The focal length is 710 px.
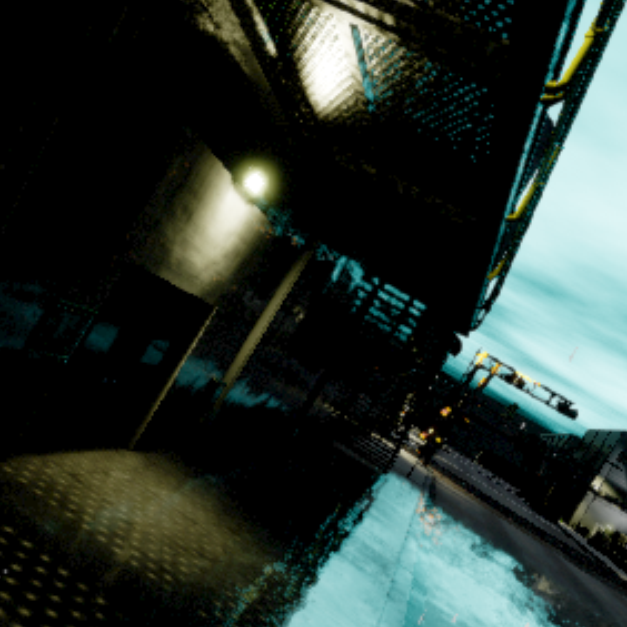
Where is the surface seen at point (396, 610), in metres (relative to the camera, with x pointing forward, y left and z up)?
(10.16, -1.19, -4.27)

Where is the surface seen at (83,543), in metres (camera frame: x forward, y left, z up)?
(6.43, 2.11, -2.11)

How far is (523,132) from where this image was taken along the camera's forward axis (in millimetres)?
5013

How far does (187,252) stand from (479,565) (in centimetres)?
1581

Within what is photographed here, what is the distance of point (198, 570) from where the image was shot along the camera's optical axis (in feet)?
24.3

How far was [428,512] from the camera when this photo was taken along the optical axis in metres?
24.8

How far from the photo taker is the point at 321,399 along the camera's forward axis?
816 inches

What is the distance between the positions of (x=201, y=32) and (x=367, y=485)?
1666 centimetres

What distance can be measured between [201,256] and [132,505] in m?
3.08

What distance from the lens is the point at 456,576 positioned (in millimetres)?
16930

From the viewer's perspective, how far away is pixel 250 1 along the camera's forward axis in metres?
6.31

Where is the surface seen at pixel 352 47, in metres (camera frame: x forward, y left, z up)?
(5.78, -0.31, 2.13)

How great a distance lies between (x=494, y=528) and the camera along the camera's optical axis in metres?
34.6

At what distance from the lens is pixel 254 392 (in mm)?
14505

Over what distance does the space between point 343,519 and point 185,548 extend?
6.95 m

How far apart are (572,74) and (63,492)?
6.07m

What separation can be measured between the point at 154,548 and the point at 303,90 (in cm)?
518

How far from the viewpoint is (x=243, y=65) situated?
7330 millimetres
